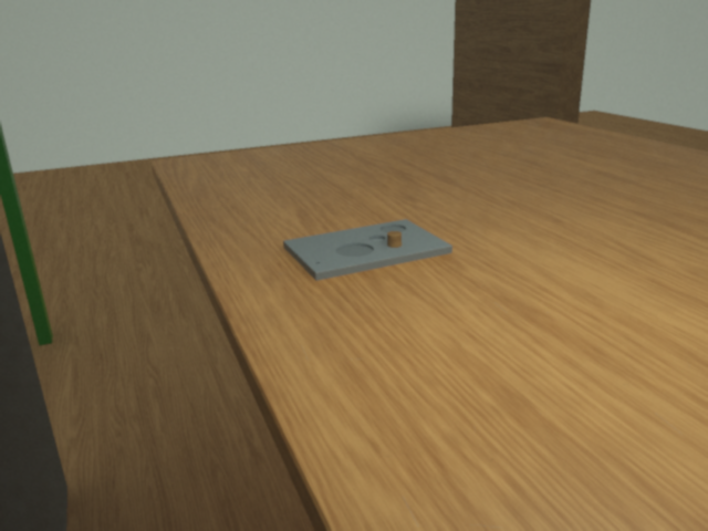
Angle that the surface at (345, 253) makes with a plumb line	84 deg
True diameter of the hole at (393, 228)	35 millimeters
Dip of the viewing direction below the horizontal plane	22 deg
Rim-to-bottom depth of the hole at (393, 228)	4 millimeters
